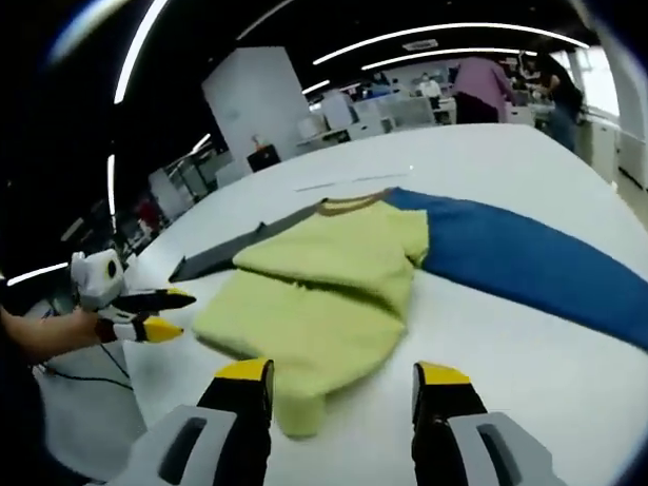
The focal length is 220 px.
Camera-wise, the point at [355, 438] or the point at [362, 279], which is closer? the point at [355, 438]
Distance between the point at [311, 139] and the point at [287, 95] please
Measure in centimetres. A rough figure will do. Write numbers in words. one hundred eleven centimetres
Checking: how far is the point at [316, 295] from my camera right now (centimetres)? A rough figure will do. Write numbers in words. twenty centimetres
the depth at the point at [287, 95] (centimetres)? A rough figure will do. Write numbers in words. two hundred eighty-two centimetres
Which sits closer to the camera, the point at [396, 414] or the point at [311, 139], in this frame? the point at [396, 414]
